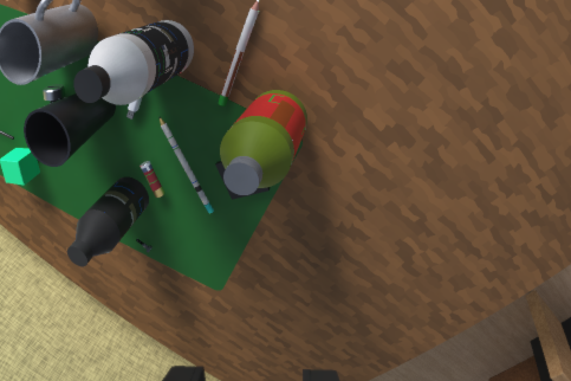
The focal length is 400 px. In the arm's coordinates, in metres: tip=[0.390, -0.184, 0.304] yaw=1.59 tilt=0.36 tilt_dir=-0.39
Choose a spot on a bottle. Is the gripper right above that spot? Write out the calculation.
Bottle: pixel (263, 142)
Going straight down, the gripper lands at: (346, 50)
Offset right in the picture ≈ -0.061 m
Offset up in the picture ≈ -0.061 m
Picture right, in the arm's axes = (cos(yaw), sin(yaw)) = (cos(1.59), sin(1.59)) = (-0.019, 1.000)
Picture up, in the arm's axes = (-sin(yaw), cos(yaw)) = (-1.000, -0.019)
Move = offset right * picture right + offset up * picture up = -0.061 * (-0.019, 1.000) + (-0.061) * (-1.000, -0.019) = (0.062, -0.060) m
Goal = tip + move = (0.390, -0.184) + (0.062, -0.060) = (0.452, -0.244) m
Length of the move = sqrt(0.062^2 + (-0.060)^2) = 0.086 m
Lined up (within 0.02 m)? 0.086 >= 0.02, so no
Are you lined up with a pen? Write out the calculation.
Pen: pixel (239, 53)
Going straight down, the gripper lands at: (346, 50)
Offset right in the picture ≈ -0.111 m
Offset up in the picture ≈ -0.004 m
Picture right, in the arm's axes = (cos(yaw), sin(yaw)) = (cos(1.59), sin(1.59)) = (-0.019, 1.000)
Picture up, in the arm's axes = (-sin(yaw), cos(yaw)) = (-1.000, -0.019)
Move = offset right * picture right + offset up * picture up = -0.111 * (-0.019, 1.000) + (-0.004) * (-1.000, -0.019) = (0.006, -0.111) m
Goal = tip + move = (0.390, -0.184) + (0.006, -0.111) = (0.396, -0.295) m
Length of the move = sqrt(0.006^2 + (-0.111)^2) = 0.111 m
Lined up (within 0.02 m)? 0.111 >= 0.02, so no
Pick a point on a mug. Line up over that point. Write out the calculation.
Mug: pixel (53, 36)
Going straight down, the gripper lands at: (346, 50)
Offset right in the picture ≈ -0.293 m
Offset up in the picture ≈ 0.048 m
Picture right, in the arm's axes = (cos(yaw), sin(yaw)) = (cos(1.59), sin(1.59)) = (-0.019, 1.000)
Picture up, in the arm's axes = (-sin(yaw), cos(yaw)) = (-1.000, -0.019)
Move = offset right * picture right + offset up * picture up = -0.293 * (-0.019, 1.000) + 0.048 * (-1.000, -0.019) = (-0.042, -0.294) m
Goal = tip + move = (0.390, -0.184) + (-0.042, -0.294) = (0.348, -0.478) m
Length of the move = sqrt((-0.042)^2 + (-0.294)^2) = 0.297 m
Lined up before the move (within 0.02 m)? 0.297 >= 0.02, so no
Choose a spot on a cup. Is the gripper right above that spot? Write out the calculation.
Cup: pixel (75, 123)
Going straight down, the gripper lands at: (346, 50)
Offset right in the picture ≈ -0.276 m
Offset up in the picture ≈ -0.050 m
Picture right, in the arm's axes = (cos(yaw), sin(yaw)) = (cos(1.59), sin(1.59)) = (-0.019, 1.000)
Picture up, in the arm's axes = (-sin(yaw), cos(yaw)) = (-1.000, -0.019)
Move = offset right * picture right + offset up * picture up = -0.276 * (-0.019, 1.000) + (-0.050) * (-1.000, -0.019) = (0.055, -0.275) m
Goal = tip + move = (0.390, -0.184) + (0.055, -0.275) = (0.445, -0.459) m
Length of the move = sqrt(0.055^2 + (-0.275)^2) = 0.280 m
Lined up (within 0.02 m)? 0.280 >= 0.02, so no
